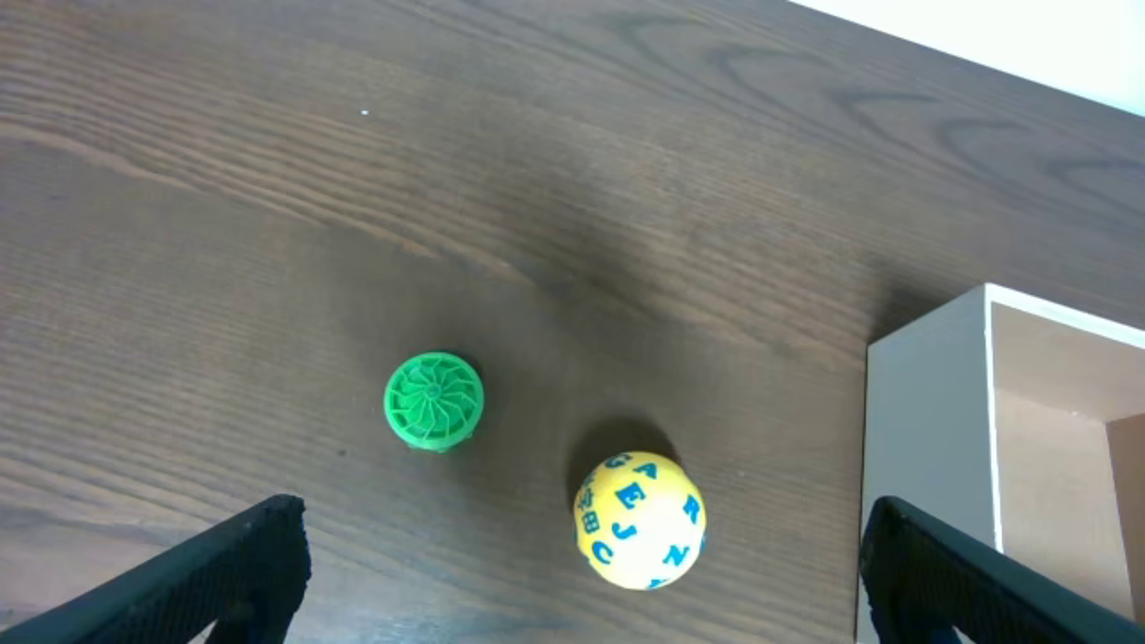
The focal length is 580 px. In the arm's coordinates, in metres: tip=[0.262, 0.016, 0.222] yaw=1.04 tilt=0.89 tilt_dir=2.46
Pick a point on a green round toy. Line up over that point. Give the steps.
Green round toy: pixel (435, 392)
Going straight down, the gripper lands at: (491, 563)
Gap right in the picture ≈ -0.037 m
Gap up in the picture ≈ 0.083 m
Picture right, in the arm's axes = (cos(yaw), sin(yaw)) = (cos(1.04), sin(1.04)) = (0.506, 0.862)
Picture up, in the arm's axes = (-sin(yaw), cos(yaw)) = (-0.862, 0.506)
Move = gap right × picture right + gap up × picture up = -0.037 × (0.506, 0.862) + 0.083 × (-0.862, 0.506) = (-0.090, 0.010) m
Target = tip + move = (0.262, 0.016) + (-0.090, 0.010) = (0.172, 0.026) m
Distance to move = √((-0.090)² + 0.010²) = 0.091 m
Lined up before moving (within 0.02 m)? 0.091 ≥ 0.02, so no
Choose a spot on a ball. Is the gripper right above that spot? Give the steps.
Ball: pixel (637, 507)
Going straight down, the gripper lands at: (491, 563)
Gap right in the picture ≈ 0.061 m
Gap up in the picture ≈ 0.024 m
Picture right, in the arm's axes = (cos(yaw), sin(yaw)) = (cos(1.04), sin(1.04)) = (0.506, 0.862)
Picture up, in the arm's axes = (-sin(yaw), cos(yaw)) = (-0.862, 0.506)
Move = gap right × picture right + gap up × picture up = 0.061 × (0.506, 0.862) + 0.024 × (-0.862, 0.506) = (0.010, 0.065) m
Target = tip + move = (0.262, 0.016) + (0.010, 0.065) = (0.272, 0.081) m
Distance to move = √(0.010² + 0.065²) = 0.066 m
Lined up (within 0.02 m)? 0.066 ≥ 0.02, so no
